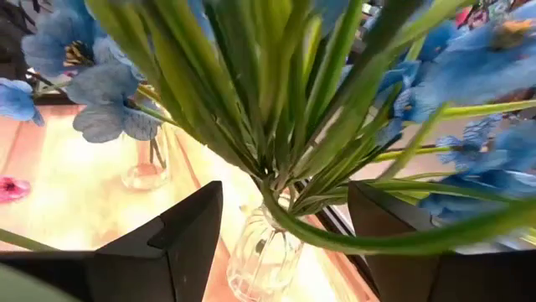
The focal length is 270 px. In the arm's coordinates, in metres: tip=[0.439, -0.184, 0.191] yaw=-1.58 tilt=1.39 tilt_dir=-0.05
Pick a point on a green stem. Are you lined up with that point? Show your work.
Green stem: pixel (23, 242)
Where the gripper would land, going straight down: (292, 194)
Gap right in the image: about -0.208 m
Gap up in the image: about 0.090 m (measured parallel to the ground, though from here the point appears below the landing spot)
Image right, in the arm's axes = (cos(yaw), sin(yaw)) = (cos(-1.58), sin(-1.58)) = (-0.009, -1.000)
Image up, in the arm's axes = (-sin(yaw), cos(yaw)) = (1.000, -0.009)
Move = gap right * image right + gap up * image up = -0.208 * (-0.009, -1.000) + 0.090 * (1.000, -0.009) = (0.092, 0.207) m
Target = tip + move = (0.439, -0.184) + (0.092, 0.207) = (0.531, 0.023) m
Distance to move = sqrt(0.092^2 + 0.207^2) = 0.227 m
Lined up (within 0.02 m)? 0.227 >= 0.02, so no
